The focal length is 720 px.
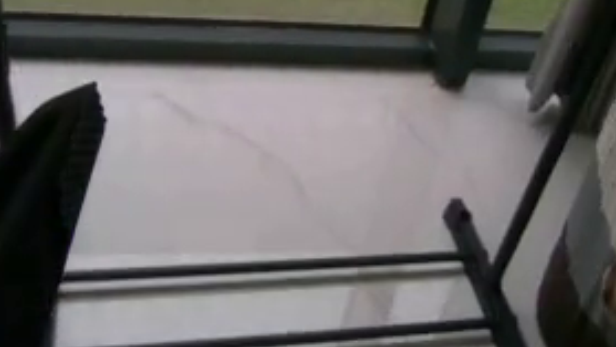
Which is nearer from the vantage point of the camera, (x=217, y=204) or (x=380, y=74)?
(x=217, y=204)

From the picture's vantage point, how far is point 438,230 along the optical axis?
131.3 cm

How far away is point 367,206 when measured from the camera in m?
1.33

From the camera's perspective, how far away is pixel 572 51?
60.00 inches

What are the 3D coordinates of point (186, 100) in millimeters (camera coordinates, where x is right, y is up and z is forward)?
(-249, 152, 1481)

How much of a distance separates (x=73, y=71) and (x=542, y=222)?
3.232ft

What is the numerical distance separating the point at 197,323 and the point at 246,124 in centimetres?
48.4

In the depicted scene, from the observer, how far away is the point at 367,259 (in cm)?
120.0

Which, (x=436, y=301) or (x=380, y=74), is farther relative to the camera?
(x=380, y=74)

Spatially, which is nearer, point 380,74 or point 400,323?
point 400,323

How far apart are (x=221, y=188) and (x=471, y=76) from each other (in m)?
0.72

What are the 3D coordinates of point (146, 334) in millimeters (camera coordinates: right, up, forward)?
(-234, -234, 1069)

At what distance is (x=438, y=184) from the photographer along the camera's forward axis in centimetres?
140.5

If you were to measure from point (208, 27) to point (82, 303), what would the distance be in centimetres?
72.5

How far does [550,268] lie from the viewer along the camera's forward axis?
1.17 m

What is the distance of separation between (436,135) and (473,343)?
51.9cm

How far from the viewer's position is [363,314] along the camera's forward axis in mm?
1145

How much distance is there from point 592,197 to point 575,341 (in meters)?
0.22

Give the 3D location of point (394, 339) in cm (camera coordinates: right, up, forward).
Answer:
(13.3, -25.2, 111.8)

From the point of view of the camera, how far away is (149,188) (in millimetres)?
1280

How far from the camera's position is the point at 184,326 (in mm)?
1086
